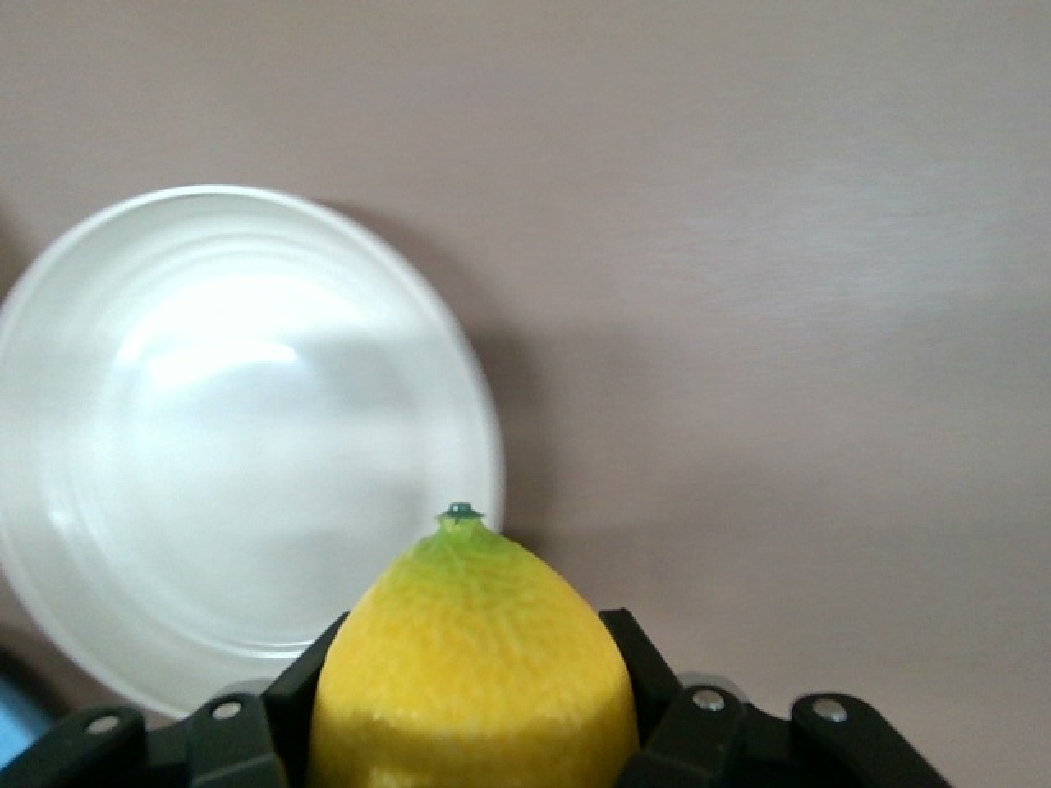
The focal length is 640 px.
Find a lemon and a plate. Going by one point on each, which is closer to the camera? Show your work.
Lemon: pixel (472, 673), depth ≈ 9.8 cm
Plate: pixel (247, 406), depth ≈ 24.0 cm
Compare the depths: 9.8 < 24.0
Closer: lemon
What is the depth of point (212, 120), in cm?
23.6
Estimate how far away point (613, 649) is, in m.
0.117
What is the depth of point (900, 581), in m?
0.223
